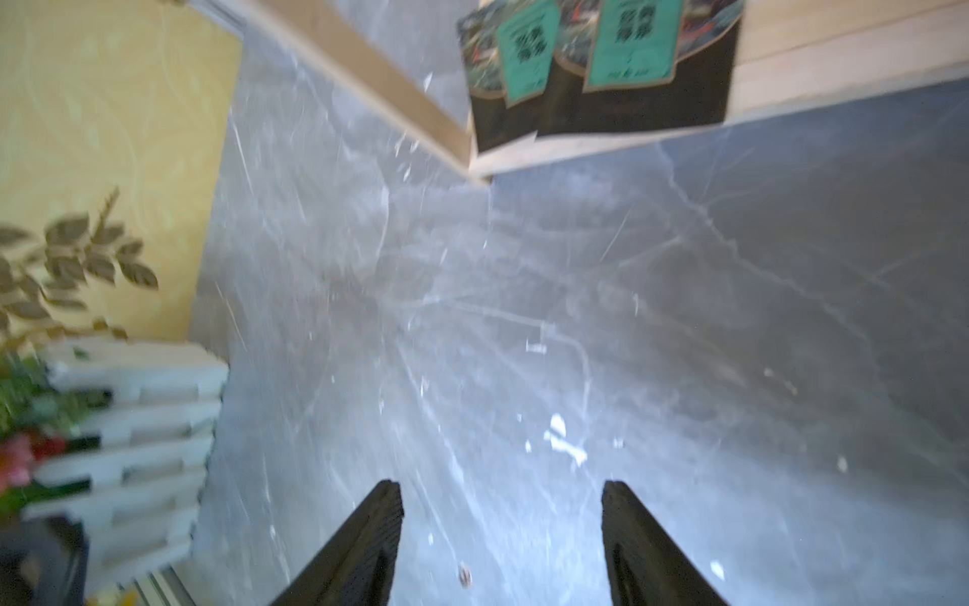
What planar move lines the claw up with the green label at pixel column 634, row 53, no forward motion in meters?
=> right 0.060, up 0.113
Determine if the end effector, advanced 0.08 m along its pointing direction, would still be short of the green packet at pixel column 506, row 34. Return a boolean.
=> true
Find the depth of the green label at pixel column 634, row 53. Use meters. Number only.
=> 0.152
how far left right up down to get on the green packet at pixel column 506, row 34
Use meters.
=> right 0.004, up 0.128
